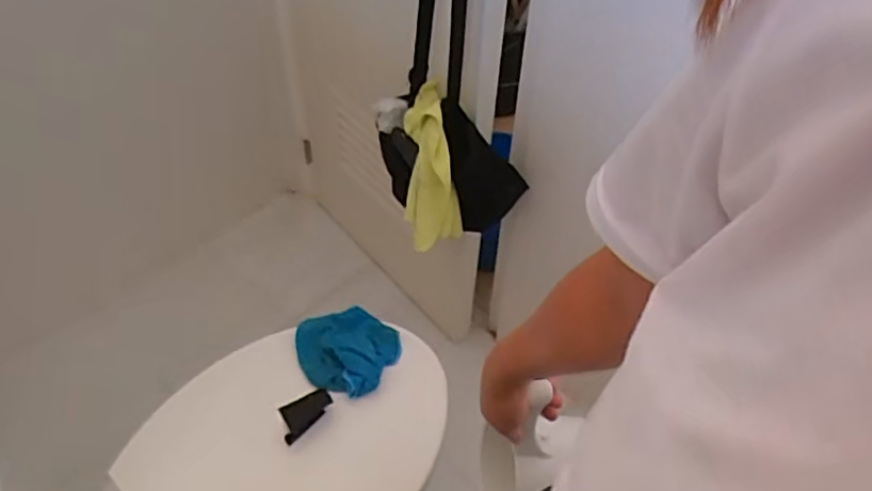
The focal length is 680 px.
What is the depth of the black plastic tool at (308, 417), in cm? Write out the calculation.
Edge pixels: (284, 439), (331, 397)
True size parallel to the image plane ≈ 8.8 cm
Size in pixels = √((331 − 284)² + (439 − 397)²) = 63 px
Distance from the camera = focal length × true size / size in pixels = 680 × 8.8 / 63 = 95.0 cm
